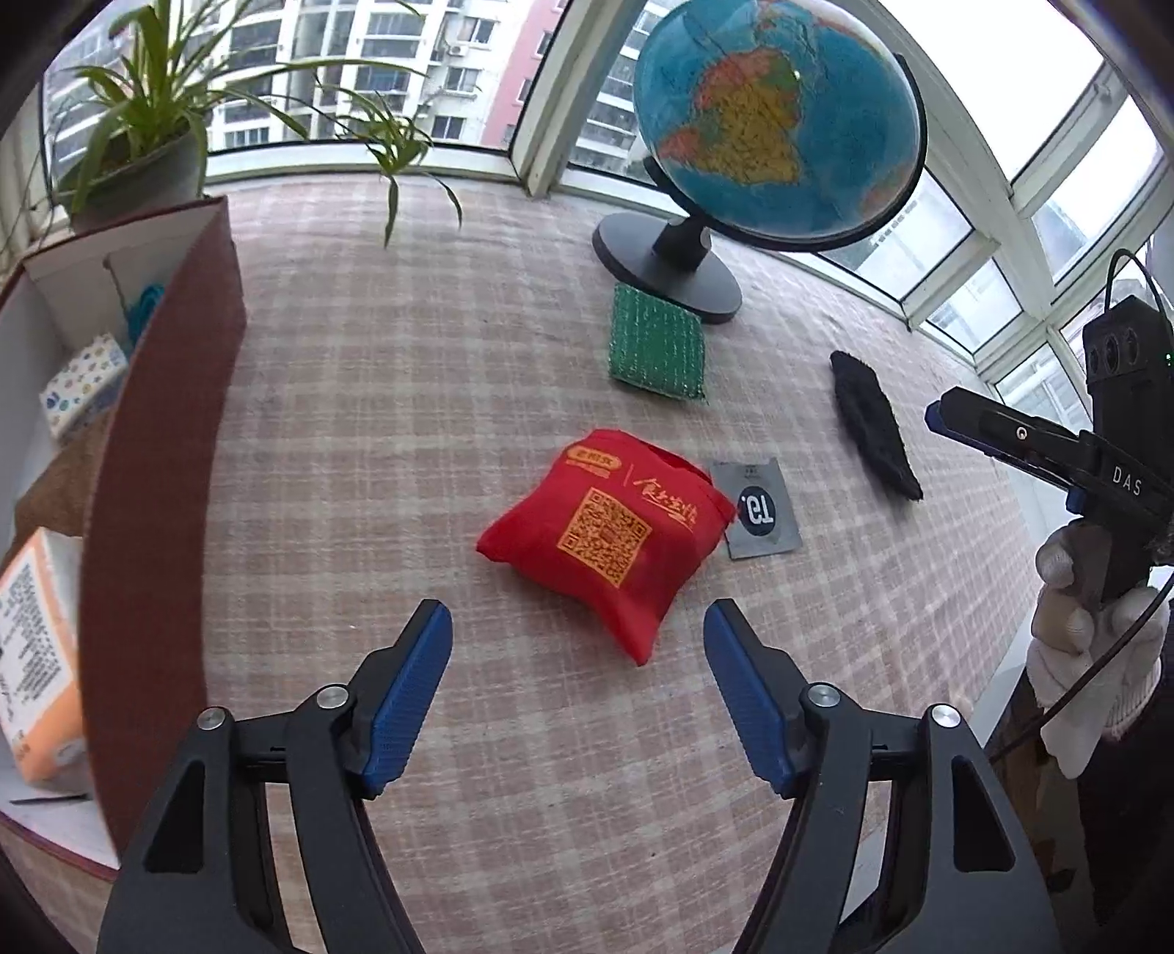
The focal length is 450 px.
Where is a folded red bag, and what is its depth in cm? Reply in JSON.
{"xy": [604, 531], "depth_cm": 21.2}
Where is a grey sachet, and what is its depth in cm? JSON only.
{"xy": [760, 510], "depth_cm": 31.7}
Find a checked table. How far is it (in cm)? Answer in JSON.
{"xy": [439, 351], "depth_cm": 28.2}
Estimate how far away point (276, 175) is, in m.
0.309
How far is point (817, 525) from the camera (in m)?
0.342
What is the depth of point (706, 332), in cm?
40.6
